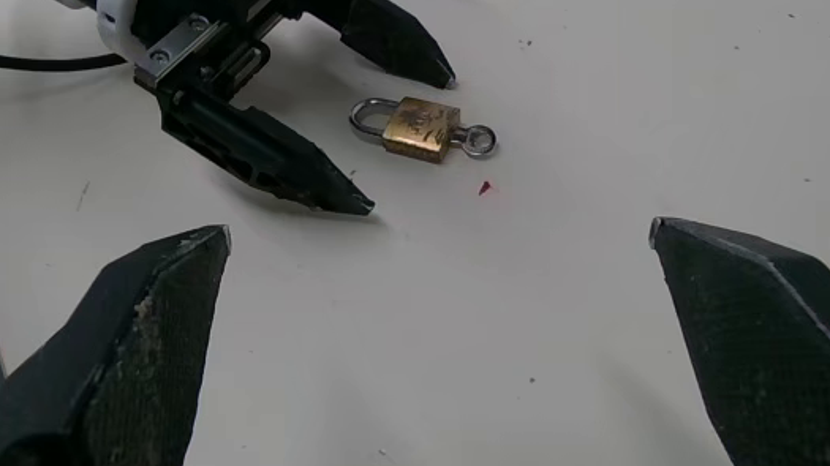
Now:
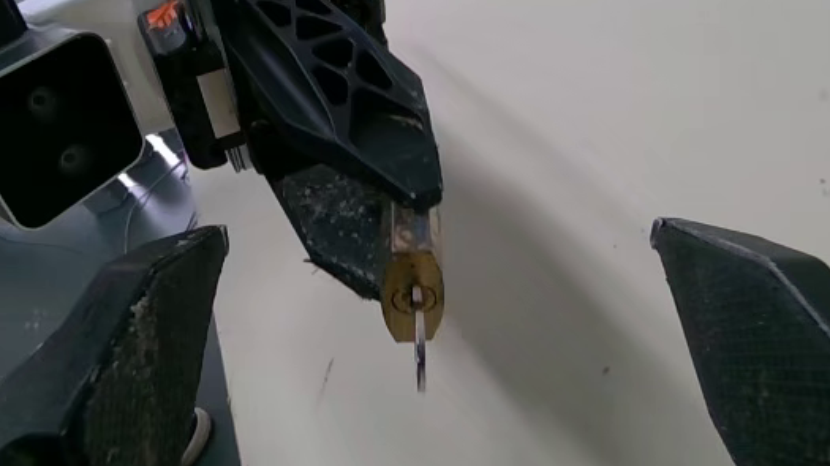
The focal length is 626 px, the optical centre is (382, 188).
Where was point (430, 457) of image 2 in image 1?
hidden
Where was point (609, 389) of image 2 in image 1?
[353, 169]
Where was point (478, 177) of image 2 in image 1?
hidden
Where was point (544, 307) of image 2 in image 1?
[300, 117]
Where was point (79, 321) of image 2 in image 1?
on the gripper
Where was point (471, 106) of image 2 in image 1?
out of view
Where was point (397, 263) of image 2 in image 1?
moved
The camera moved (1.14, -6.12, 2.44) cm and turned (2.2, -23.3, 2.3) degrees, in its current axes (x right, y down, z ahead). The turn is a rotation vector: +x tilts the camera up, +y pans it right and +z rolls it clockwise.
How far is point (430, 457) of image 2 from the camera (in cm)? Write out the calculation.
In image 1: hidden, so can't triangulate
Depth by eye ~ 20.1 cm
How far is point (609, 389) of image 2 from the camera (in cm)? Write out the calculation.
In image 1: (353, 169)
Lens distortion: small
Without the rotation = (353, 169) rotated by (-2.2, 23.3, -2.3) degrees = (617, 189)
Parallax in y = 189 - 389 = -200 px
Pixels from centre = 189 - 188 = 1 px
Depth = (focal length * move down - pixels from centre * move ahead) / parallax = (626 * (-6.12) - 1 * 2.44) / (-200) = (-3831.12 - 2.44) / (-200) = -3833.56 / (-200) = 19.2 cm
